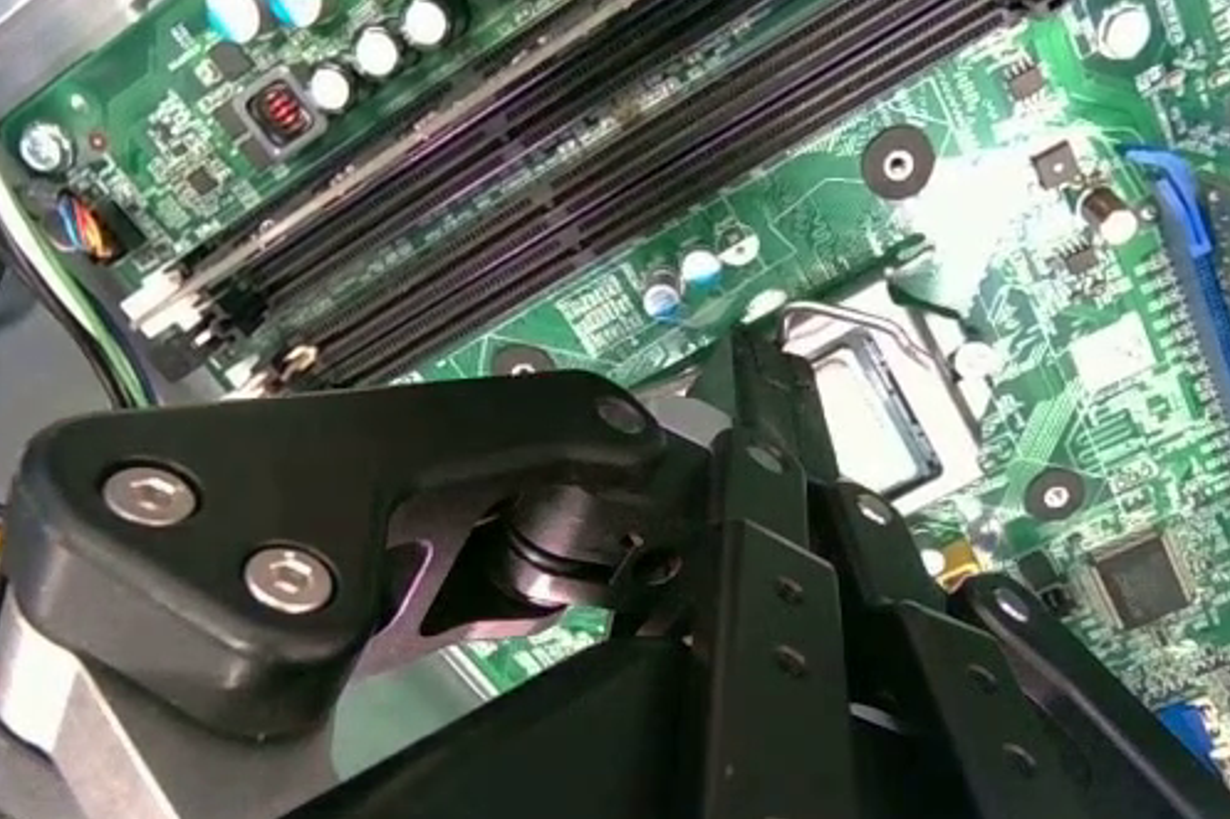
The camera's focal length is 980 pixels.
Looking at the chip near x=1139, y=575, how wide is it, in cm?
1.5cm
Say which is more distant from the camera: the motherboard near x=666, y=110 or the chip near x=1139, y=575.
the chip
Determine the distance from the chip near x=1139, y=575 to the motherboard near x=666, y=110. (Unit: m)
0.134m
